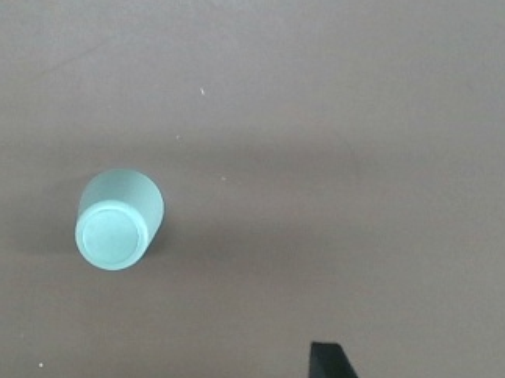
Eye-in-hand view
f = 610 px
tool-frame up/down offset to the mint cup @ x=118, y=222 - 4.1 cm down.
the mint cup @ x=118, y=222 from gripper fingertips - 30.3 cm.
